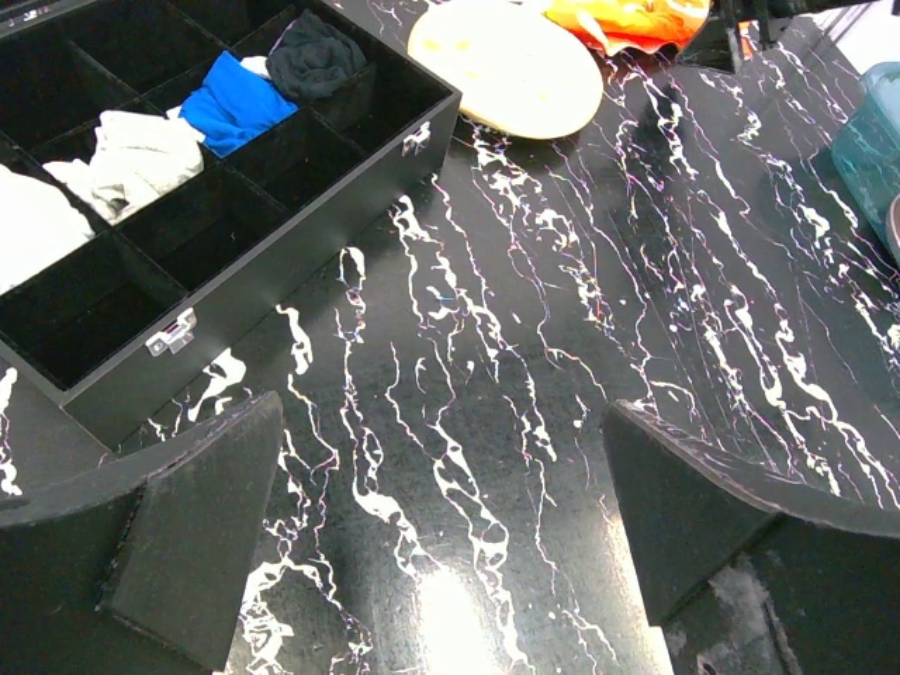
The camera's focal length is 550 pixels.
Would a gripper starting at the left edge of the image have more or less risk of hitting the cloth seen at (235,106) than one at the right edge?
more
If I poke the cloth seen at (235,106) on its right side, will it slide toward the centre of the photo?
no
